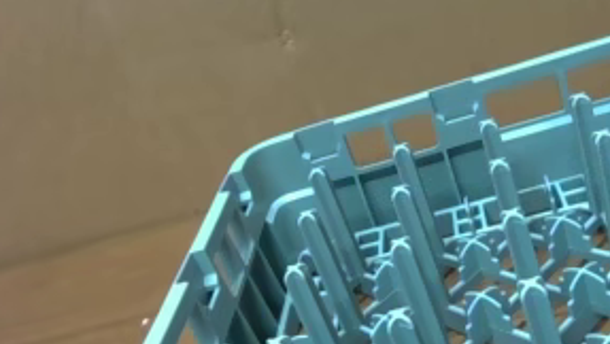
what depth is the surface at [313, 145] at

In this image, the depth of the surface at [313, 145] is roughly 0.459 m.

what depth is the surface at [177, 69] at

In this image, the depth of the surface at [177, 69] is roughly 0.624 m.

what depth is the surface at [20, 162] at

In this image, the depth of the surface at [20, 162] is roughly 0.698 m.

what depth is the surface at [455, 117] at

In this image, the depth of the surface at [455, 117] is roughly 0.441 m.

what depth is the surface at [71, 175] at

In this image, the depth of the surface at [71, 175] is roughly 0.693 m.

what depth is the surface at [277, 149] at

In this image, the depth of the surface at [277, 149] is roughly 0.460 m.

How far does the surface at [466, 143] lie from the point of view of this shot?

The surface at [466, 143] lies at roughly 0.442 m from the camera.

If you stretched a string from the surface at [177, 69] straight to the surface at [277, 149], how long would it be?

In the real scene, the surface at [177, 69] and the surface at [277, 149] are separated by 0.204 m, point to point.

